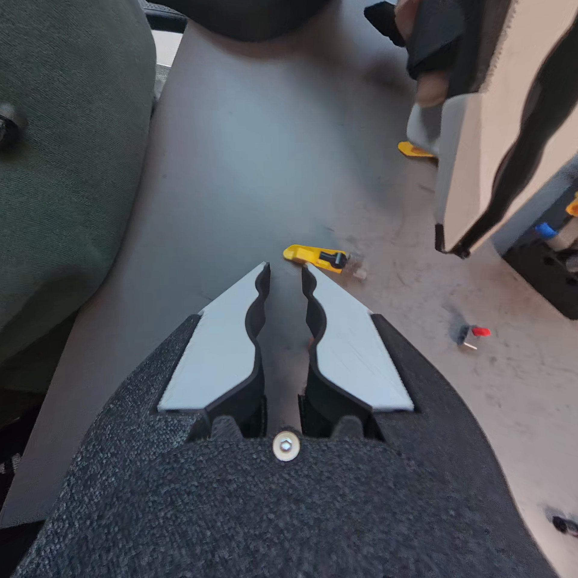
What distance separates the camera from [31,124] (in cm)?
10.5

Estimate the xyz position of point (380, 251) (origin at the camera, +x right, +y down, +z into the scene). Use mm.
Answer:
(60, -24, 160)

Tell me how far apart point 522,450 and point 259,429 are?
0.507ft

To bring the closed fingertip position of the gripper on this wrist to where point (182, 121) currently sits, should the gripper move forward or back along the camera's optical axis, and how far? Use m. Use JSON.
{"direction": "forward", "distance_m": 0.020}

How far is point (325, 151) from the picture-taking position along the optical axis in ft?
0.557

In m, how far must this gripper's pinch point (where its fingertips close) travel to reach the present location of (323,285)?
0.045

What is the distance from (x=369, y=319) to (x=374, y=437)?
0.041m

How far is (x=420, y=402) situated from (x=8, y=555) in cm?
20.8

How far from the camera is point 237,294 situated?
0.346 ft

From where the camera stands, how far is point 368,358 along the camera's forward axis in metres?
0.076

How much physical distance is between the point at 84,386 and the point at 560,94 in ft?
0.884

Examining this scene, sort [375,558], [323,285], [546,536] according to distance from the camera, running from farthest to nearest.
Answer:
[546,536]
[323,285]
[375,558]

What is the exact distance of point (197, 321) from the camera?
0.091m

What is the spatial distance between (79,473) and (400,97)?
0.251m

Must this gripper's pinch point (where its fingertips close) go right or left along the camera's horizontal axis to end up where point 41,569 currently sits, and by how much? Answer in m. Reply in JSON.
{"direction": "left", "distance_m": 0.040}

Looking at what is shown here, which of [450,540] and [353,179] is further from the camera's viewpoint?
[353,179]

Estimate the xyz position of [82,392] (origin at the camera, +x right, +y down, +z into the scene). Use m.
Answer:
(-0.123, 0.062, 0.145)

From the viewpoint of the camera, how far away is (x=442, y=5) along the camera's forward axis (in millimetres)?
91

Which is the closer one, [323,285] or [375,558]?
[375,558]

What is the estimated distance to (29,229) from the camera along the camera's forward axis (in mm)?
108

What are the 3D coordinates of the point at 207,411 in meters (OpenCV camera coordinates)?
(-0.021, 0.031, 0.062)

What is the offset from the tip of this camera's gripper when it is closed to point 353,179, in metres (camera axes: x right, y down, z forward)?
(0.044, -0.061, 0.014)

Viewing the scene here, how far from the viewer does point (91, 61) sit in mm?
120

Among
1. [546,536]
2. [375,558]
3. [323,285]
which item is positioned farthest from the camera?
[546,536]

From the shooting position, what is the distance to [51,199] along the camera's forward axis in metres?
0.114

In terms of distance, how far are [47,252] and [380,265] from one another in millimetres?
180
